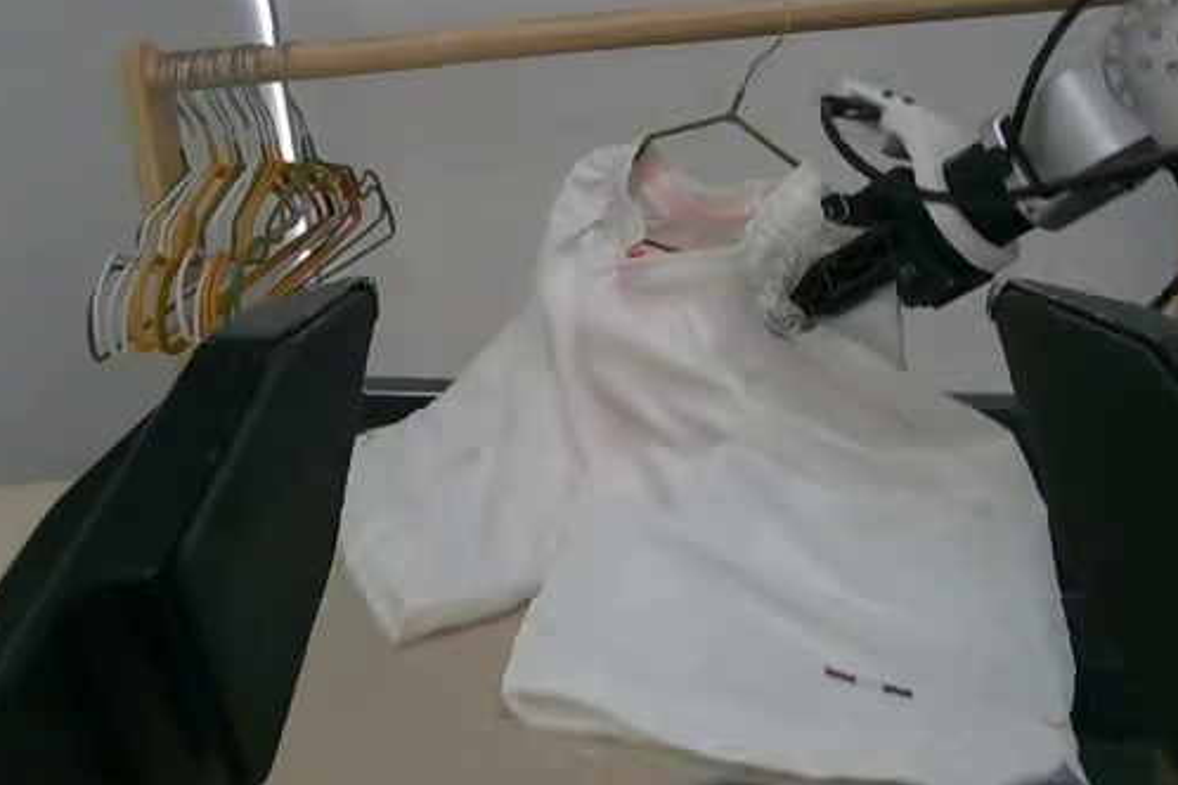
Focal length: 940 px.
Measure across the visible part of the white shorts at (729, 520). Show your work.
True span ~ 28.1 cm
Endpoints: (698, 752), (775, 185)
Span in the image = sqrt((775 - 698)**2 + (752 - 185)**2) = 572 px
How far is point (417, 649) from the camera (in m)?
0.478
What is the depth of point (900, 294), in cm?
46.0
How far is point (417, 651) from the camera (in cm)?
47.6
